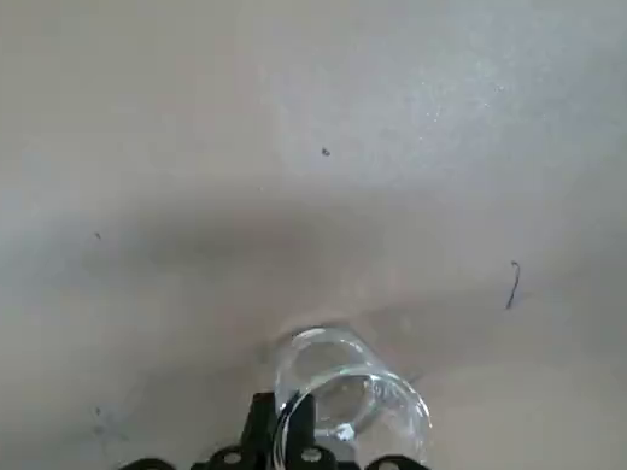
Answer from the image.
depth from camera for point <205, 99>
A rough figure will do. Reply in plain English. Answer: Along the camera's viewing axis, point <205, 99> is 19cm out.
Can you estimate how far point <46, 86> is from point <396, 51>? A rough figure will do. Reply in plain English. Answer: Measured in 3D, the distance from point <396, 51> to point <46, 86> is 14cm.
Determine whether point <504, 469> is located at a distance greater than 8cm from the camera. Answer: Yes.
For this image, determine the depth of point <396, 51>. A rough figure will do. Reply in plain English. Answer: By my estimate, point <396, 51> is 19cm from the camera.
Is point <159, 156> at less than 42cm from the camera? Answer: Yes.
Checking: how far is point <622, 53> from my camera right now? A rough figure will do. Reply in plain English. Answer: Along the camera's viewing axis, point <622, 53> is 18cm out.
